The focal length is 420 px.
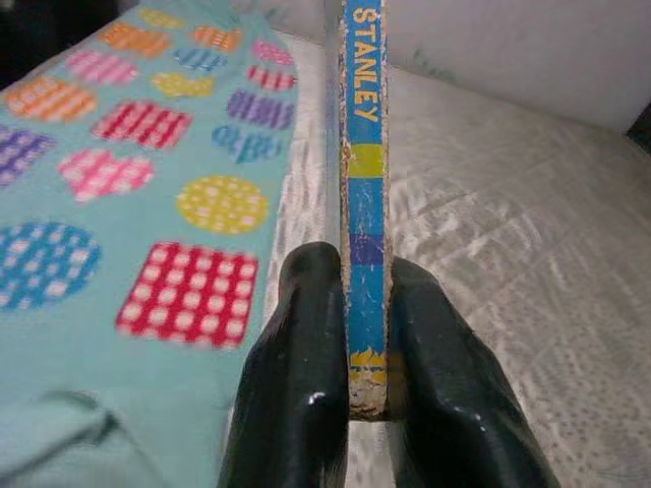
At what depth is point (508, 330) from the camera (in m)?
0.58

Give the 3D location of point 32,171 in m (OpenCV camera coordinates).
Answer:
(-0.400, -0.098, 0.551)

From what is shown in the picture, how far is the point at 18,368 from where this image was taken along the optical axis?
36.3cm

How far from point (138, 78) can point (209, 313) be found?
58.7cm

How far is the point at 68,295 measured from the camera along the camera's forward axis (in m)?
0.43

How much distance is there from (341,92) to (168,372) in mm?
379

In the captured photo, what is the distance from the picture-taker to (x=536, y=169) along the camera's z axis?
41.63 inches

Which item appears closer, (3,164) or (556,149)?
(3,164)

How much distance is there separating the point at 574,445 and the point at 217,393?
0.40 meters

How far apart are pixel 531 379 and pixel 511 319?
0.10 meters

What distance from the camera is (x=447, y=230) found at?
724 mm

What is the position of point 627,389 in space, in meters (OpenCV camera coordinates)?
(0.403, 0.197, 0.553)

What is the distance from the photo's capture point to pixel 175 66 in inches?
35.08

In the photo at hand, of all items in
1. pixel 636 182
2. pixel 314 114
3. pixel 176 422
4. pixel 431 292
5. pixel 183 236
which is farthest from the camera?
pixel 636 182

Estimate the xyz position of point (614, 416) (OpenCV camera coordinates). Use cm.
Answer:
(35.8, 21.6, 51.3)

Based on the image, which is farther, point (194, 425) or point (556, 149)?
point (556, 149)

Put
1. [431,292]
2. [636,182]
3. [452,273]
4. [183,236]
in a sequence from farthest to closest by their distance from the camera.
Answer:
[636,182], [452,273], [183,236], [431,292]

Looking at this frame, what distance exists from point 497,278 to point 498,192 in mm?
304

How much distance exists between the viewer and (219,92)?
0.87 m

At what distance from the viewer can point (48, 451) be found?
1.024 ft

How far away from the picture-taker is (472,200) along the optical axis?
2.718 feet

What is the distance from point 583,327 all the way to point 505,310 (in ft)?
0.44

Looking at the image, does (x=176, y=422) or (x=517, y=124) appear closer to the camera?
(x=176, y=422)
